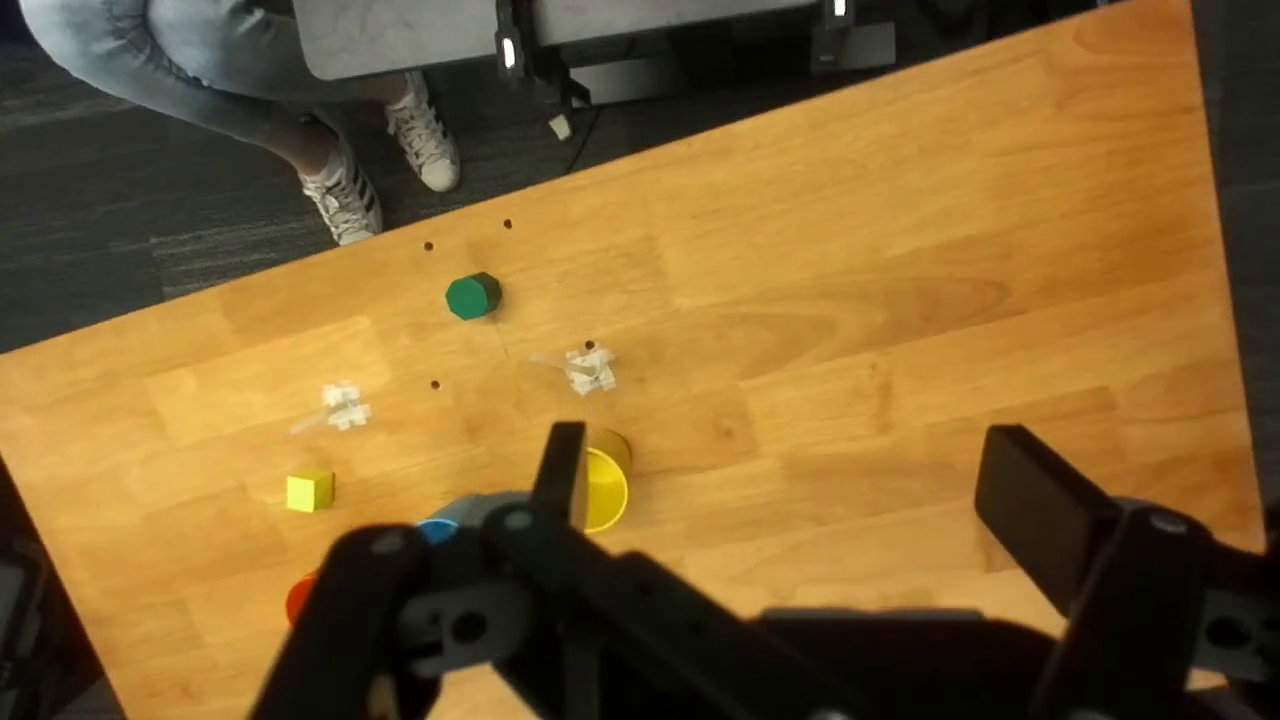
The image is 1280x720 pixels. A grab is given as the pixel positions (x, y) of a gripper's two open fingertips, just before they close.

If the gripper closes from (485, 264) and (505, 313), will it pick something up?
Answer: Yes

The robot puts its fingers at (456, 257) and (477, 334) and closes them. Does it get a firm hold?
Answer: Yes

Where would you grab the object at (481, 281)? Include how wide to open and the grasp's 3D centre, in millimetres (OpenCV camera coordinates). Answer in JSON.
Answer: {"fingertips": [[467, 264], [491, 322]], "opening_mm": 57, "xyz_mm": [-149, -63, 670]}

